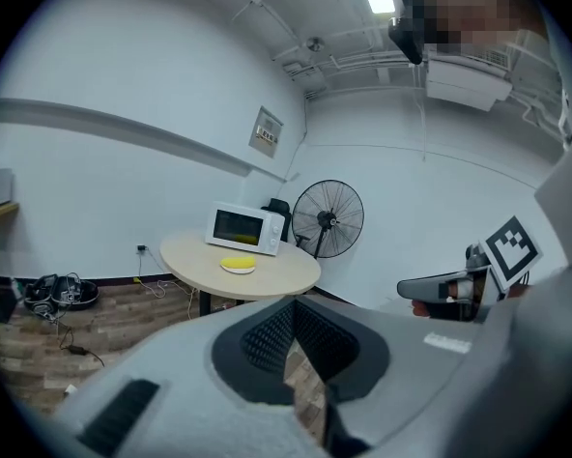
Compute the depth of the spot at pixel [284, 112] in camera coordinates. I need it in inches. 70.7 inches.
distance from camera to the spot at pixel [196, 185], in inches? 54.5 inches.
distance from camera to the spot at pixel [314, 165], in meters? 2.078 meters.
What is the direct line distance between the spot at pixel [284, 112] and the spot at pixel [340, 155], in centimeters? 103.9 centimeters.
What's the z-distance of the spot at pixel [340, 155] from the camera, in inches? 72.5 inches.
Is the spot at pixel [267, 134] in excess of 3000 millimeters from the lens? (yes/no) No.
